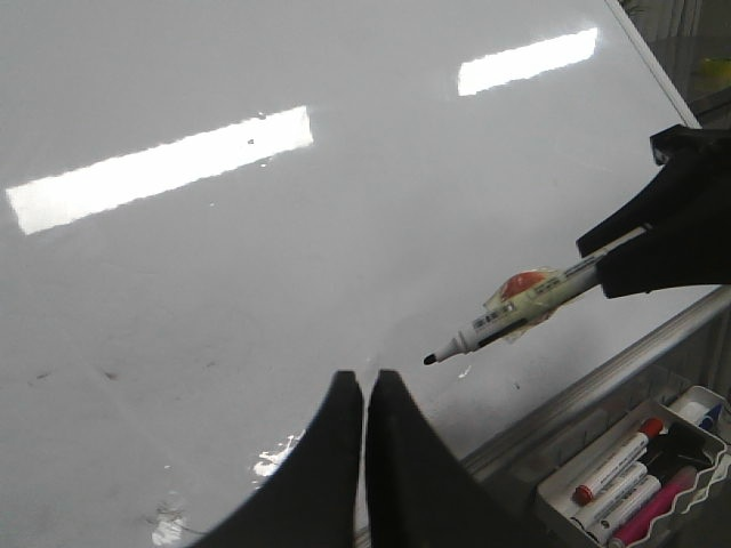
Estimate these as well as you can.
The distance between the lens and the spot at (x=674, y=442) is 56.1 centimetres.
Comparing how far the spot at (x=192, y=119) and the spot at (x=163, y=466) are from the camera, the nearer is the spot at (x=163, y=466).
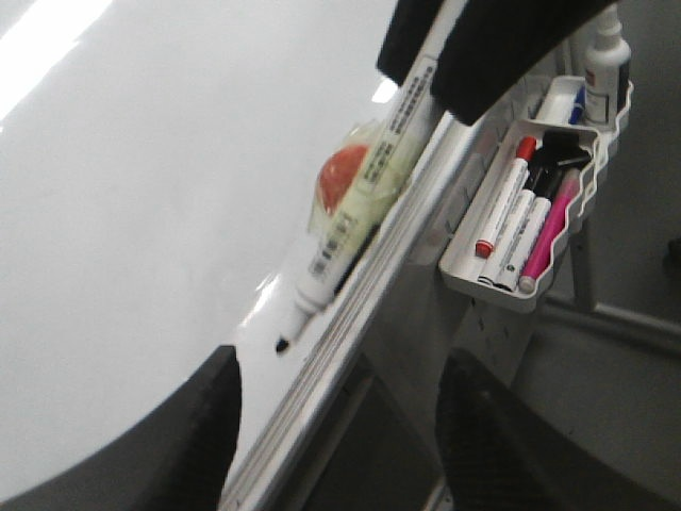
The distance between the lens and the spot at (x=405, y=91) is 15.5 centimetres.
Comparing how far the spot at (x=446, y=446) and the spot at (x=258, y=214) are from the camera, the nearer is the spot at (x=446, y=446).
